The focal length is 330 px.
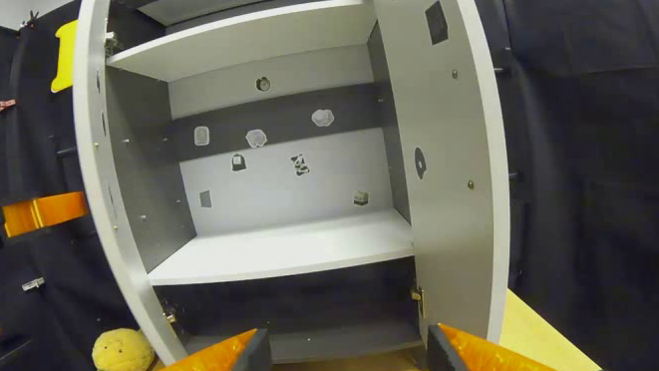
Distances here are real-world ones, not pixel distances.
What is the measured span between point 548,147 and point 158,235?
108.8 cm

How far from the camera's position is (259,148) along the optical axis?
0.714 meters

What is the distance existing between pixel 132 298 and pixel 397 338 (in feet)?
1.606

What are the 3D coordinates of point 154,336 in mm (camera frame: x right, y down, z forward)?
(-299, 285, 420)

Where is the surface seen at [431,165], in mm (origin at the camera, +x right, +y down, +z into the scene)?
(111, -26, 334)

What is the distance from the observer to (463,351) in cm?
10.7

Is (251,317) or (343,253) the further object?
(251,317)

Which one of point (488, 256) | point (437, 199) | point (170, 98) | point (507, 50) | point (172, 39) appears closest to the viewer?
point (488, 256)

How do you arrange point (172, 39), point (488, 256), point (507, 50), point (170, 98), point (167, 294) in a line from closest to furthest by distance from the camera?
point (488, 256) → point (172, 39) → point (167, 294) → point (170, 98) → point (507, 50)

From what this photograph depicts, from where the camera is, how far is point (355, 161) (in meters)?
0.717

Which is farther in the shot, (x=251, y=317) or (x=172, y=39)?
(x=251, y=317)

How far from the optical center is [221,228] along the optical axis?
0.752 metres

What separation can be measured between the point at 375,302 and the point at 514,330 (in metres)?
0.359

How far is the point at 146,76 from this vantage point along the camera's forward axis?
585 millimetres

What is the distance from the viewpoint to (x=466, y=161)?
241 millimetres

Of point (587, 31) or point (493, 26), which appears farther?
point (493, 26)

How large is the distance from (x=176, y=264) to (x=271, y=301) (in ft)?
0.956

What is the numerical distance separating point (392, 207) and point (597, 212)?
613mm

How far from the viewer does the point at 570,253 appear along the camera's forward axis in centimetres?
76.3

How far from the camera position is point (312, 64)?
2.216ft

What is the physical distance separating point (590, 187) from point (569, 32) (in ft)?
1.707

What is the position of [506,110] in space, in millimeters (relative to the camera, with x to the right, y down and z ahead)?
(570, -279, 888)

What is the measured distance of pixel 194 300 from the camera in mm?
659
